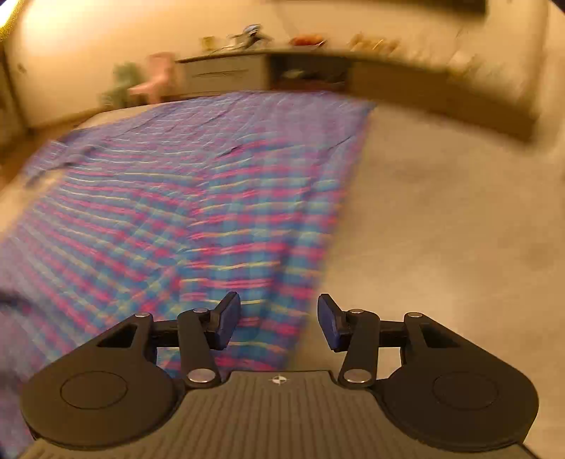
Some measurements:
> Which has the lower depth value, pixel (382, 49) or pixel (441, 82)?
Pixel (441, 82)
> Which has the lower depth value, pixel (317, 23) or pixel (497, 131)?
Pixel (497, 131)
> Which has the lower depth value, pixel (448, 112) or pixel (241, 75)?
Pixel (448, 112)
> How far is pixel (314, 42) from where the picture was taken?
1.22m
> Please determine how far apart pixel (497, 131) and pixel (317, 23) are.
1.31m
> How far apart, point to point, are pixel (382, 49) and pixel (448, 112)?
0.58m
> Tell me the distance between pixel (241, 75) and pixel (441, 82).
1.17m
